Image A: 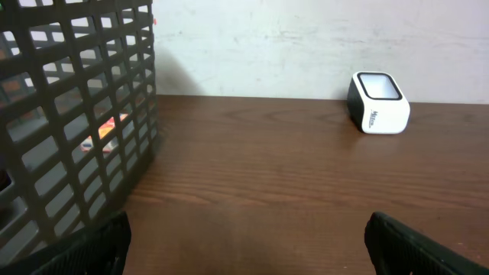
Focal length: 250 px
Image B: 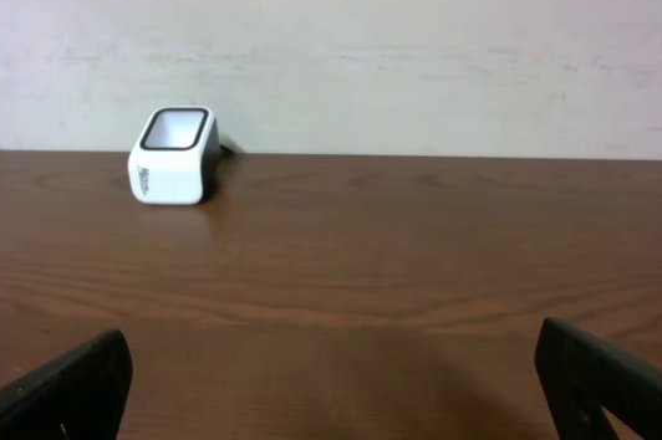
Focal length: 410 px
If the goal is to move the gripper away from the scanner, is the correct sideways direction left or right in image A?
Left.
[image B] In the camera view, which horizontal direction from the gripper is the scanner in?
Left.
